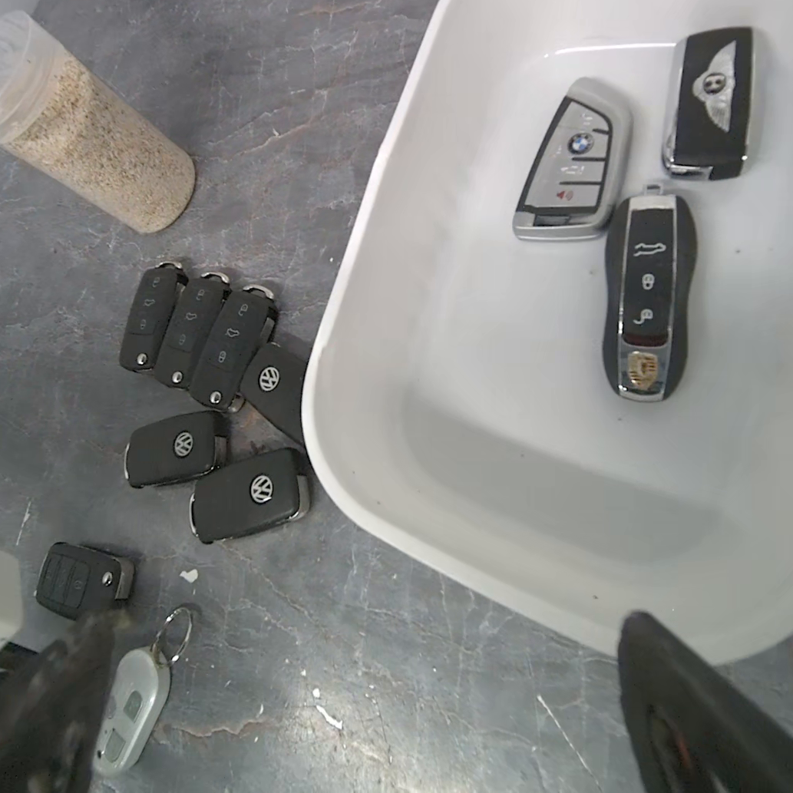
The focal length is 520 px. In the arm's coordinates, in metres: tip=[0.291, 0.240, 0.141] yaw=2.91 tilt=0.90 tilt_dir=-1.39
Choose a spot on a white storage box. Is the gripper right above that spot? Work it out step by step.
White storage box: at (524, 510)
Going straight down, the gripper lands at: (473, 587)
Error right in the image ~ 0.004 m
Error up in the image ~ 0.022 m
Image right, in the arm's axes = (cos(yaw), sin(yaw)) = (cos(2.91), sin(2.91)) = (-0.973, 0.230)
Image up, in the arm's axes = (-sin(yaw), cos(yaw)) = (-0.230, -0.973)
Move = error right * image right + error up * image up = 0.004 * (-0.973, 0.230) + 0.022 * (-0.230, -0.973) = (-0.009, -0.020) m
Target = tip + move = (0.291, 0.240) + (-0.009, -0.020) = (0.282, 0.220) m
Distance to move = sqrt((-0.009)**2 + (-0.020)**2) = 0.022 m
Lined up (within 0.02 m)? 0.022 >= 0.02, so no
